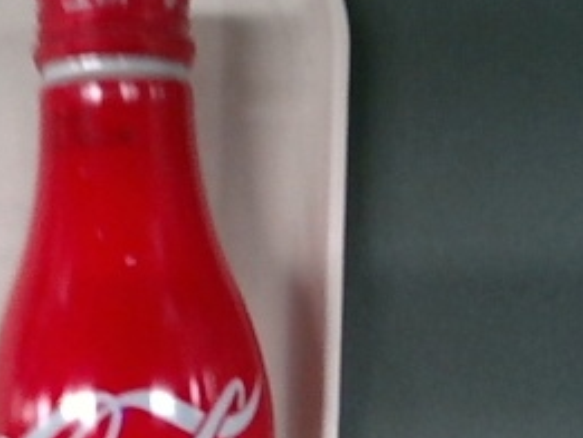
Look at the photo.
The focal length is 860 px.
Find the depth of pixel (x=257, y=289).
0.186 m

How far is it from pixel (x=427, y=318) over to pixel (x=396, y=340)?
0.008 m

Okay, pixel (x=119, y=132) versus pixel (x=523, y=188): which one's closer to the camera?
Pixel (x=119, y=132)

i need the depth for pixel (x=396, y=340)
0.192 m

